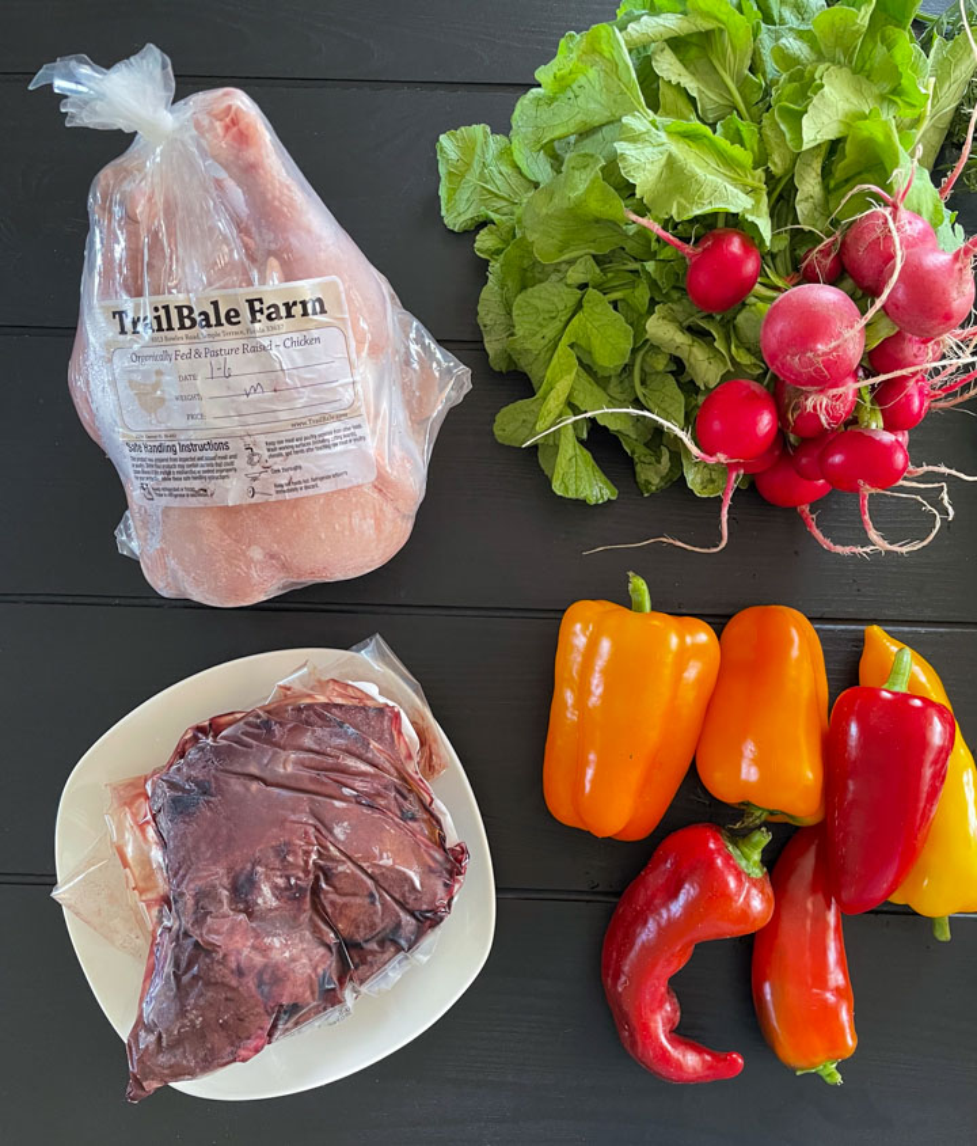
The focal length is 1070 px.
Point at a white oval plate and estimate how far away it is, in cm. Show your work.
Pixel: (368, 1012)
Opposite edges: (107, 735), (421, 1032)
Size in the image = √((421 - 107)² + (1032 - 735)²) = 432 px
Real size ≈ 23.1 cm
Distance = focal length × real size / size in the image = 1070 × 23.1 / 432 = 57.2 cm
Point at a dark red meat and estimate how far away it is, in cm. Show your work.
Pixel: (282, 877)
Opposite edges: (140, 1097), (380, 706)
Size in the image = √((380 - 140)² + (1097 - 706)²) = 459 px
Real size ≈ 21.3 cm
Distance = focal length × real size / size in the image = 1070 × 21.3 / 459 = 49.7 cm
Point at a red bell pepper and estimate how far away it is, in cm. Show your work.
Pixel: (882, 785)
Opposite edges: (855, 913), (907, 649)
Size in the image = √((907 - 855)² + (913 - 649)²) = 269 px
Real size ≈ 14.5 cm
Distance = focal length × real size / size in the image = 1070 × 14.5 / 269 = 57.7 cm
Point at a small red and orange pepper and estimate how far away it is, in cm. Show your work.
Pixel: (805, 966)
Opposite edges: (799, 830), (810, 1071)
Size in the image = √((810 - 799)² + (1071 - 830)²) = 241 px
Real size ≈ 13.5 cm
Distance = focal length × real size / size in the image = 1070 × 13.5 / 241 = 59.9 cm
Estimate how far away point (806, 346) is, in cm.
50.2
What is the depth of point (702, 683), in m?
0.590
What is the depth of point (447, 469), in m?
0.619
